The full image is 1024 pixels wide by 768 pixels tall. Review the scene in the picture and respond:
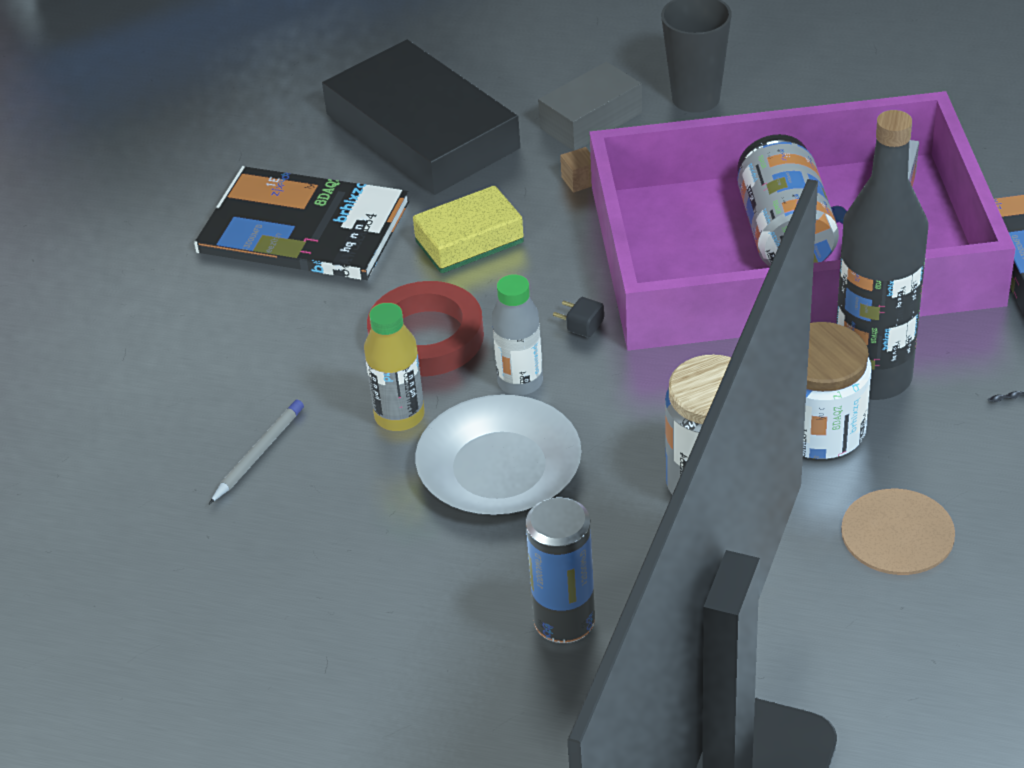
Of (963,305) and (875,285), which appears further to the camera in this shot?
(963,305)

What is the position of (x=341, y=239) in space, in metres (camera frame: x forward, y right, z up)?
(2.158, -0.178, 0.151)

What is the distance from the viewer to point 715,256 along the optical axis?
6.959ft

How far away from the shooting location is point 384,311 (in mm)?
1901

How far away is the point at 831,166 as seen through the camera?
221.6cm

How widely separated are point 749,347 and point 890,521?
499mm

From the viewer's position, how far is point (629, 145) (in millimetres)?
2169

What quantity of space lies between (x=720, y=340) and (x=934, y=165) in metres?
0.356

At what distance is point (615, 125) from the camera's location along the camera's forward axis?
229.0 cm

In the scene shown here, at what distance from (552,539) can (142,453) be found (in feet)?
1.590

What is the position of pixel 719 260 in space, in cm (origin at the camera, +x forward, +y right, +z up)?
(211.6, 21.3, 12.7)

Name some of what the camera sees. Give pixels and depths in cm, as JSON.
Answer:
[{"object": "can", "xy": [561, 569], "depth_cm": 170.1}]

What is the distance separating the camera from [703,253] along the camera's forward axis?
2126mm

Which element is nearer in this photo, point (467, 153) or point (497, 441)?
point (497, 441)

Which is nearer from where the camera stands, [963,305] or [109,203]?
[963,305]

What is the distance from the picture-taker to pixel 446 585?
1.828 m

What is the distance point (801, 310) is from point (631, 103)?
76.8 centimetres

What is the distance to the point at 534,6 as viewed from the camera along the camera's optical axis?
2474 mm
